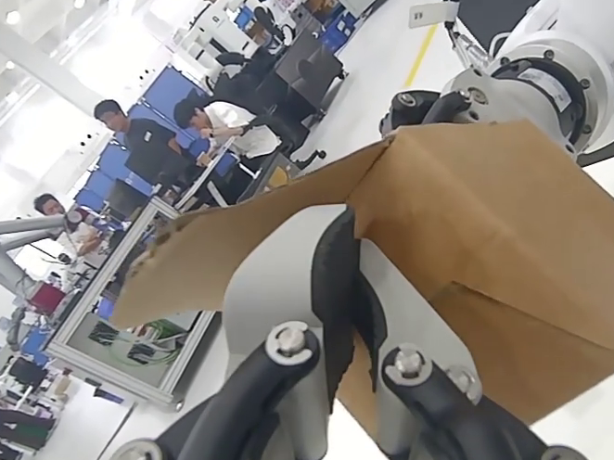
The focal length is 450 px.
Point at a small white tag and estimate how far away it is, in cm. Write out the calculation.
Pixel: (424, 16)
Opposite edges: (409, 18), (457, 10)
Size in pixels = sqrt((457 - 409)^2 + (18 - 10)^2) = 49 px
Actual size ≈ 2.6 cm
Distance = focal length * actual size / size in pixels = 450 * 2.6 / 49 = 23.9 cm
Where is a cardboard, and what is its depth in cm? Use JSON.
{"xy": [486, 216], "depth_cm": 11.2}
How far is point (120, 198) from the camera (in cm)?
350.7
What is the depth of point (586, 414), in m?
0.36
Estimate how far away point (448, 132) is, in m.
0.13
